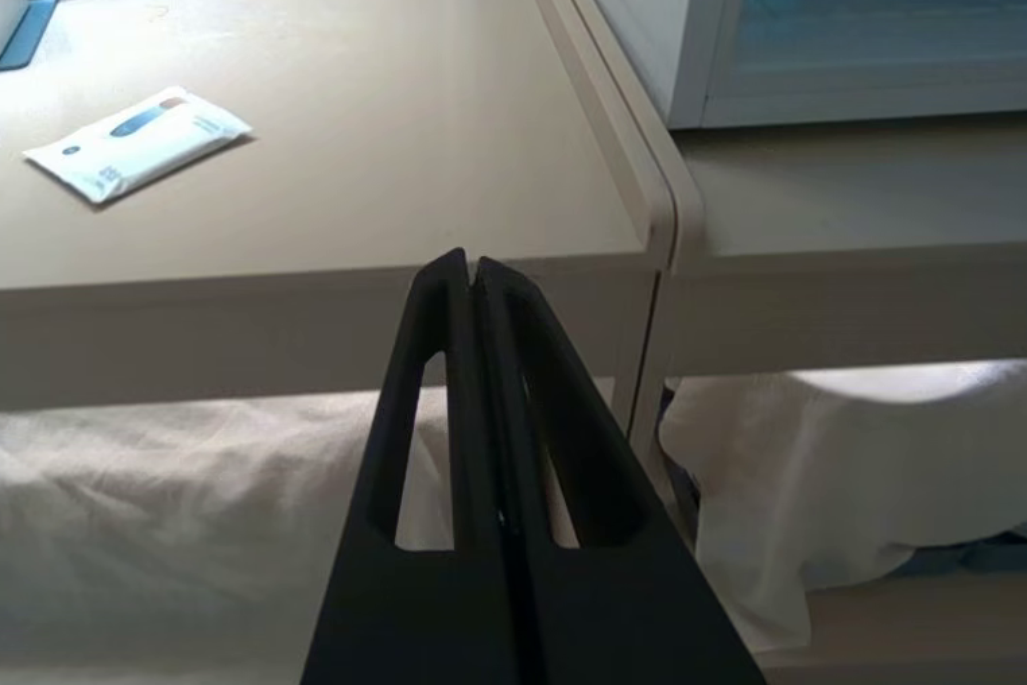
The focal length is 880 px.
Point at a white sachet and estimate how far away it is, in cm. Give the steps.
Position in the image: (175, 127)
Endpoints: (61, 179), (220, 108)
Size in the image = √((220 - 61)² + (179 - 108)²) = 174 px
Actual size ≈ 12.0 cm
Distance from the camera = focal length · actual size / size in the image = 880 · 12.0 / 174 = 60.7 cm
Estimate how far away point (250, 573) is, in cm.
80.9
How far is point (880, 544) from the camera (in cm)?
81.8
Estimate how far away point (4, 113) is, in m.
0.652
